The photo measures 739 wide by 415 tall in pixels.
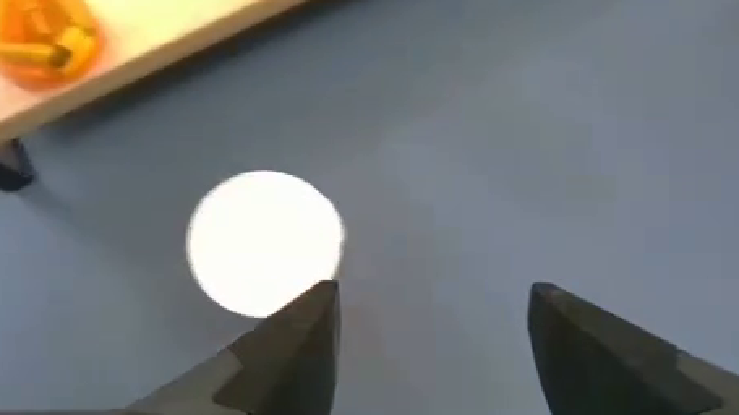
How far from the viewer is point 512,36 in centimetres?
25.8

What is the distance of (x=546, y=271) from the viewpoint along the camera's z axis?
0.231 meters

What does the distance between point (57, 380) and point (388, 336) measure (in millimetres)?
131

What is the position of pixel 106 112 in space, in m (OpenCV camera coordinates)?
(-0.115, -0.041, 0.233)

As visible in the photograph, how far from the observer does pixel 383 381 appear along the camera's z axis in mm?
215

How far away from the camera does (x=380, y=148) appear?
9.41 inches

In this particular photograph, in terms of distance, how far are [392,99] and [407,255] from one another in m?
0.073

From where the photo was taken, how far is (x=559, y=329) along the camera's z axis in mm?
88

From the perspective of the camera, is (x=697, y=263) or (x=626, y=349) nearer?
(x=626, y=349)

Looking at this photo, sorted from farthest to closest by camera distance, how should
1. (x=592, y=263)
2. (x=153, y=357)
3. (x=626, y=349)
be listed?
(x=592, y=263), (x=153, y=357), (x=626, y=349)

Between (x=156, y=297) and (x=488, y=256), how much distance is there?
0.463ft

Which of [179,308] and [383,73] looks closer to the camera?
[179,308]

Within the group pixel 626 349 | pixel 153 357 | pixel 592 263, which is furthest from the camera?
pixel 592 263

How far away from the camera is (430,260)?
229 mm

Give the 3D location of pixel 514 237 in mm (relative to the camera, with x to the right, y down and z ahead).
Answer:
(65, 14, 234)

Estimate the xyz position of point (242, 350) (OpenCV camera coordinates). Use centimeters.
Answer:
(-1.8, 2.0, 7.3)

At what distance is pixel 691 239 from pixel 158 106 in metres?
0.252

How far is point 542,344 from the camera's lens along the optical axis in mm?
96

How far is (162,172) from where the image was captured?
0.229m

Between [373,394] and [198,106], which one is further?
[198,106]

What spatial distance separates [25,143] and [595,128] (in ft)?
0.843

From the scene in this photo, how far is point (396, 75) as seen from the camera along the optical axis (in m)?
0.248

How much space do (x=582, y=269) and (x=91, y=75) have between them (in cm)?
21.3
